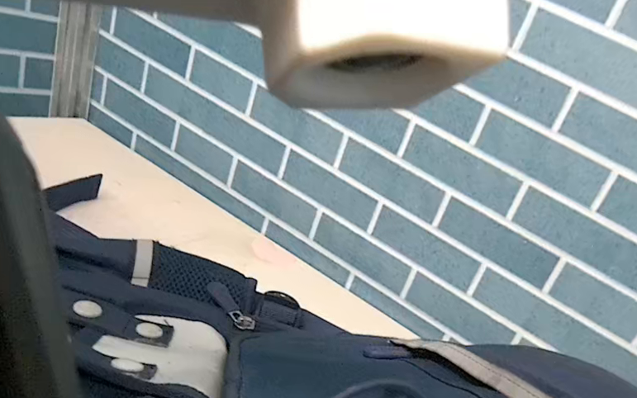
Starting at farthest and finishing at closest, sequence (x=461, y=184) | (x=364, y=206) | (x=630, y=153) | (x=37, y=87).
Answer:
(x=37, y=87)
(x=364, y=206)
(x=461, y=184)
(x=630, y=153)

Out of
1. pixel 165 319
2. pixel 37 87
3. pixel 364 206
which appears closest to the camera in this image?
pixel 165 319

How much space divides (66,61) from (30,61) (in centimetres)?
4.2

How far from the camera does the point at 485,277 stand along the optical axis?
1.835 feet

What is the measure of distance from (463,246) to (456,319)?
0.242ft

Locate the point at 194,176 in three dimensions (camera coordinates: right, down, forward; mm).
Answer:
(-152, -19, 736)

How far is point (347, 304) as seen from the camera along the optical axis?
0.574 m

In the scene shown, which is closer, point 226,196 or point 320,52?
point 320,52

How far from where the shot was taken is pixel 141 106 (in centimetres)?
76.6

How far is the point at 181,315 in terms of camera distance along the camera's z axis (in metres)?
0.366

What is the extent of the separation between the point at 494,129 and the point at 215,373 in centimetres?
36.0

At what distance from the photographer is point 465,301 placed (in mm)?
571

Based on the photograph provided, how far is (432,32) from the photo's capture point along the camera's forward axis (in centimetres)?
7.7

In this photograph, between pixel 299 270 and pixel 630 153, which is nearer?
pixel 630 153

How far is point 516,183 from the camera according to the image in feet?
1.766

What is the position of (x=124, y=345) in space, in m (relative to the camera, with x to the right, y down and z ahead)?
(-0.111, 0.080, 0.318)

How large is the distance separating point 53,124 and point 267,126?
0.851 ft

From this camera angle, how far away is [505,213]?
0.545 metres

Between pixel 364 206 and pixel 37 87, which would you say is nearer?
pixel 364 206

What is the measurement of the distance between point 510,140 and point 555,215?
0.256 feet

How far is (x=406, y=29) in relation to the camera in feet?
0.248

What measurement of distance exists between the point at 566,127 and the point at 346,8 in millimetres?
495

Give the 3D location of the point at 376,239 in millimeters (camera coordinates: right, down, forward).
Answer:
(66, 45, 616)
